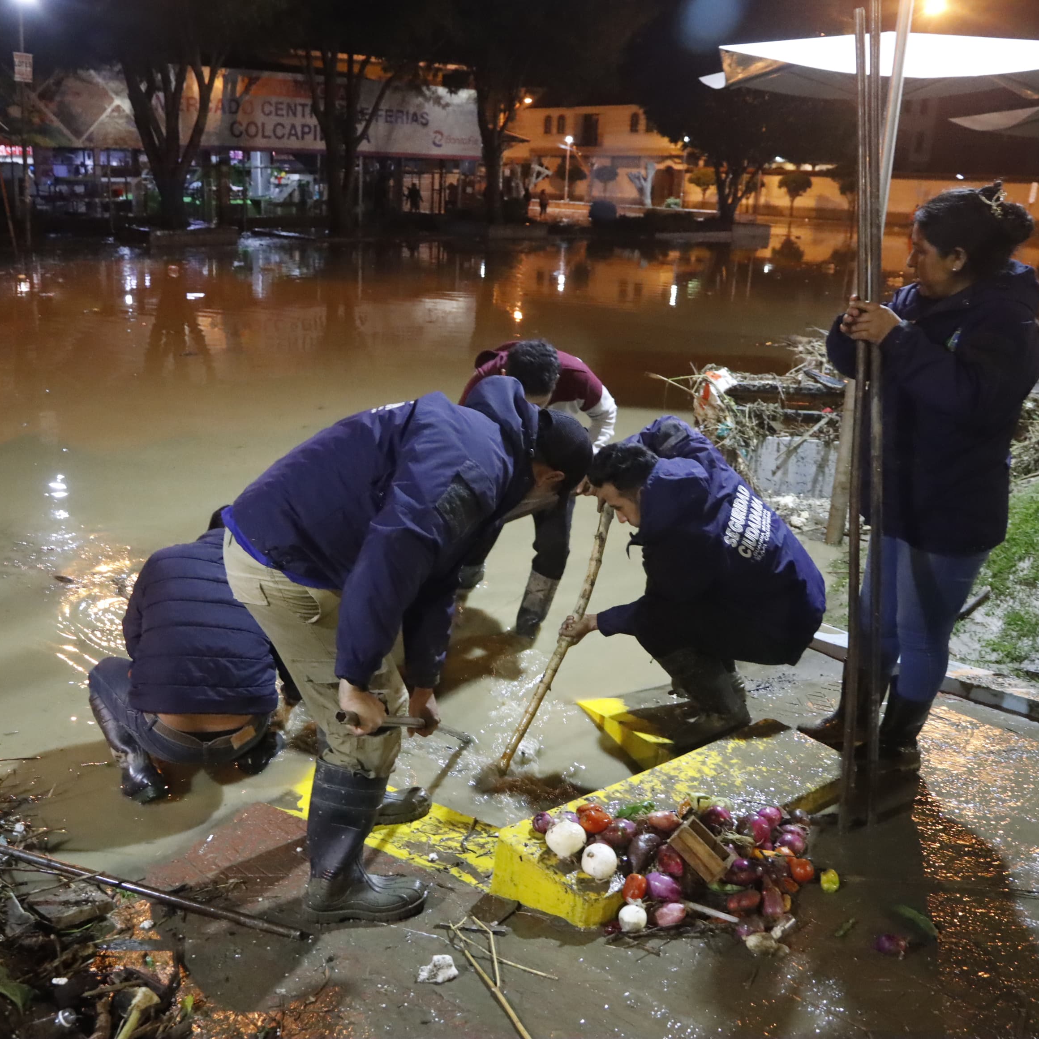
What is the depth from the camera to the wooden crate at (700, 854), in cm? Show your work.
Edge pixels: (678, 828), (725, 875)
Actual size across the line of sight ≈ 18.0 cm
Apparent size = √((725 - 678)² + (875 - 828)²) = 66 px
Focal length ≈ 1000 px
Distance = focal length · actual size / apparent size = 1000 · 18.0 / 66 = 272.7 cm
